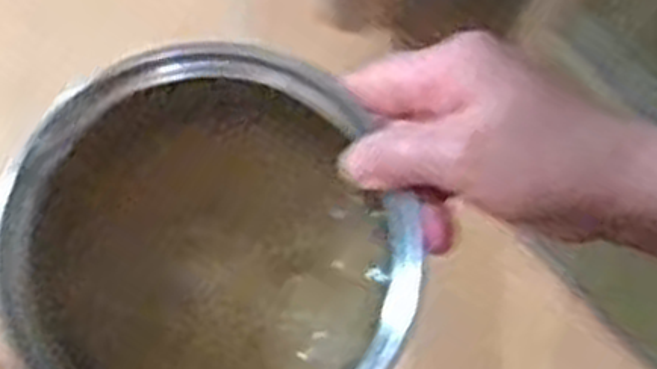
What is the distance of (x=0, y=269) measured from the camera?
44.8cm

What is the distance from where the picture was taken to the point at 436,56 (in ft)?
1.43

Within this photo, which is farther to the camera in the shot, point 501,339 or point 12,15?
point 12,15

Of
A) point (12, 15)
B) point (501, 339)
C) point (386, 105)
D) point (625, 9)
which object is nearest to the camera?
point (386, 105)

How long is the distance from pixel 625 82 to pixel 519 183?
1.988 feet

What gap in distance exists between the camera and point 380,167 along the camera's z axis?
43.7 cm

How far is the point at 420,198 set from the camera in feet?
1.46

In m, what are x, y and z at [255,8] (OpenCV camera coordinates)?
(-0.106, -0.254, 1.694)

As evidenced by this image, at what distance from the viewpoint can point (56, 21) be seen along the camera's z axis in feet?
5.39

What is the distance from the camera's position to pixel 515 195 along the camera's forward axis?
1.372 feet

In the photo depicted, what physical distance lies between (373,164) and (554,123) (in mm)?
69

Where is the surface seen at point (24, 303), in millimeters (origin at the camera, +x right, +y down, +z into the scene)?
(-118, 46, 450)

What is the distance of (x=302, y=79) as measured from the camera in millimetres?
466

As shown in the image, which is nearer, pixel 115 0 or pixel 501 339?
pixel 501 339

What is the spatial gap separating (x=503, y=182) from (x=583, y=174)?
1.10 inches

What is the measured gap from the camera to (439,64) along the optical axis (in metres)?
0.43

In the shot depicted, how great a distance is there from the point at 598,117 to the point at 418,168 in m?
0.07

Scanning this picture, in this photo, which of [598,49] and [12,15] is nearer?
[598,49]

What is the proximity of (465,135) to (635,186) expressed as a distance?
6.2 centimetres

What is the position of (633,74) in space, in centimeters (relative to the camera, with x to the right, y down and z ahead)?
(25.4, -9.1, 98.2)

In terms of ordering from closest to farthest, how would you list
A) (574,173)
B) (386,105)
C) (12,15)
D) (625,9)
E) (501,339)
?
1. (574,173)
2. (386,105)
3. (625,9)
4. (501,339)
5. (12,15)

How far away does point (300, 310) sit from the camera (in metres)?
0.51

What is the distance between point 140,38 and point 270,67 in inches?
48.21
